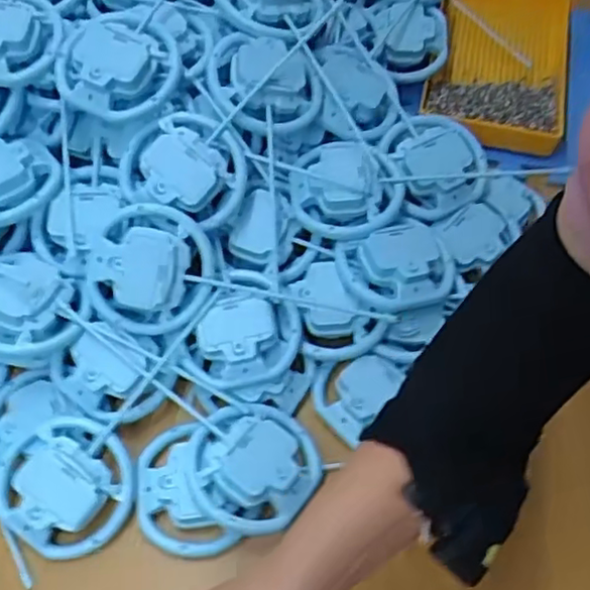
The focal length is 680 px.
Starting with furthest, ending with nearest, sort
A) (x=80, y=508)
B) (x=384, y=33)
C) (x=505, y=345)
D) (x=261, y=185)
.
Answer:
(x=384, y=33) → (x=261, y=185) → (x=80, y=508) → (x=505, y=345)

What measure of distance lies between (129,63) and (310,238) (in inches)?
8.42

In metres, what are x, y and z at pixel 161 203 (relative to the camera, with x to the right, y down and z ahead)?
(-0.110, -0.076, 0.560)

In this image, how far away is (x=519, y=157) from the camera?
30.15 inches

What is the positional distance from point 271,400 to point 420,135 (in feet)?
0.969

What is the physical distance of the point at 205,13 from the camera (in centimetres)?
65.7

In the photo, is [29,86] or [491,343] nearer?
[491,343]

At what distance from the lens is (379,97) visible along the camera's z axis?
26.50 inches

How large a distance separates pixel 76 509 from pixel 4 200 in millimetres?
261

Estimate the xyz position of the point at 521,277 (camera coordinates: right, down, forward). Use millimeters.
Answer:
(146, -11, 439)

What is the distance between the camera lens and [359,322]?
585mm

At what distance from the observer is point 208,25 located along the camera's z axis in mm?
653

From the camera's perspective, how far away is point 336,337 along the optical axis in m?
0.593

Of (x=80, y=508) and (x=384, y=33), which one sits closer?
(x=80, y=508)

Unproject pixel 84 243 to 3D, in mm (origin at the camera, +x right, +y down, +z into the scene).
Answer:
(-176, -43, 566)

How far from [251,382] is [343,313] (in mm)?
98

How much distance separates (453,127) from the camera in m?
0.670

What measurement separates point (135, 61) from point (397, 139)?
25.6 cm

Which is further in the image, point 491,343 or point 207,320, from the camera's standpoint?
point 207,320

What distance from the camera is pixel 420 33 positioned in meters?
0.771

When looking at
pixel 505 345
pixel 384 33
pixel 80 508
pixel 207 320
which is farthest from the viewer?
pixel 384 33

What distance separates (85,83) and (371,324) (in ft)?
1.037

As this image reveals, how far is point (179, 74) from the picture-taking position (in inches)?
23.03
